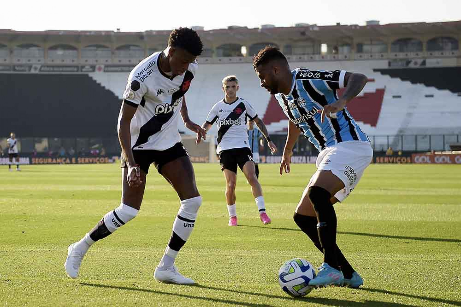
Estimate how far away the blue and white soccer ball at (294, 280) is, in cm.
485.2
